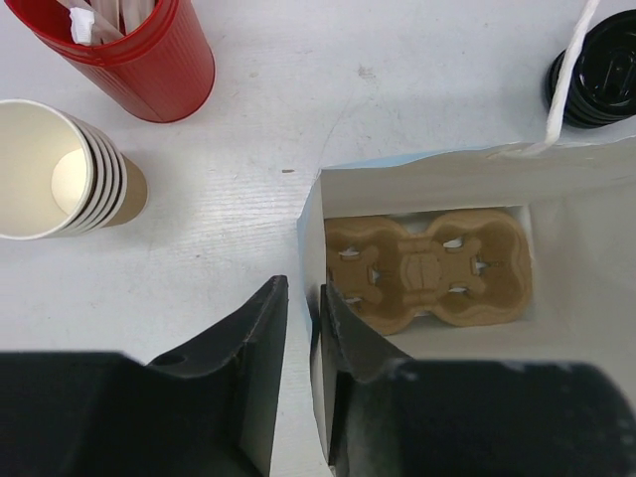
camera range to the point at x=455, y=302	35.5 centimeters.
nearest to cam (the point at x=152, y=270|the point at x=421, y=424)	The point at x=421, y=424.
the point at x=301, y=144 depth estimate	39.7 centimeters.
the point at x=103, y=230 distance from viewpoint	38.3 centimeters.
